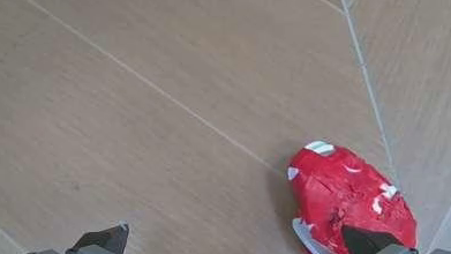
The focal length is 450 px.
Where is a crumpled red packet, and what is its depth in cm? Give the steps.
Position in the image: (350, 200)
Endpoints: (296, 216), (393, 185)
Apparent span = √((393 - 296)² + (216 - 185)²) = 102 px
Physical span ≈ 6.5 cm
Distance = focal length × physical span / apparent span = 450 × 6.5 / 102 = 28.7 cm
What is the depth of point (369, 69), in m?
0.349
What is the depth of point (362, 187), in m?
0.283
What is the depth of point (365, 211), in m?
0.276
